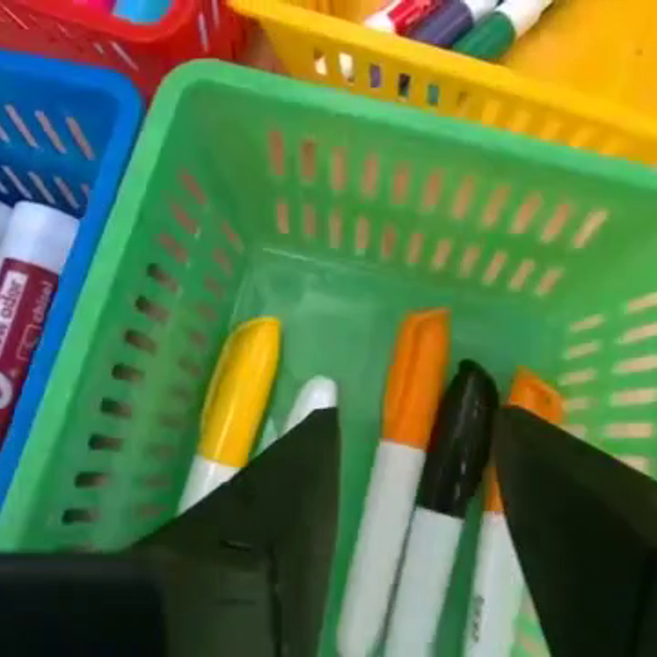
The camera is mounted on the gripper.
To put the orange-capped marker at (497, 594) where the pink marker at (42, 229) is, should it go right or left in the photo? left
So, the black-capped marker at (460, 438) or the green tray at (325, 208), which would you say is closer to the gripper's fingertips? black-capped marker
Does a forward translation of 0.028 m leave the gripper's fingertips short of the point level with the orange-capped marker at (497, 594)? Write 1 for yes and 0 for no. 0
